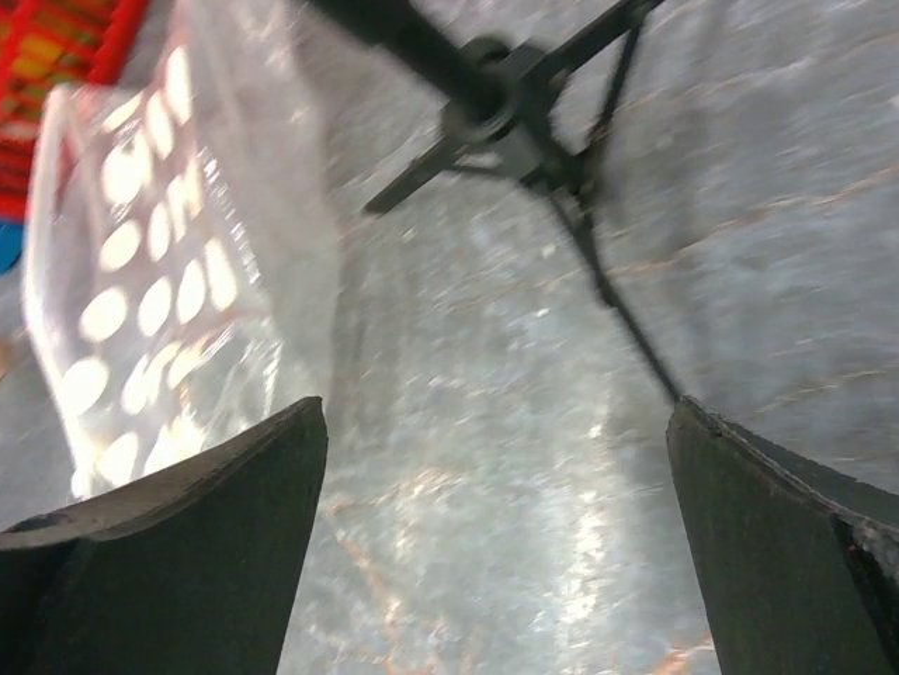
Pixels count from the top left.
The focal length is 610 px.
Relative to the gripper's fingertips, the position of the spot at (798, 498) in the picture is lower.
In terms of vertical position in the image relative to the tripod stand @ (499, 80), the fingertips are further down.
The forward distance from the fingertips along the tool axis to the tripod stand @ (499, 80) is 7.4cm.
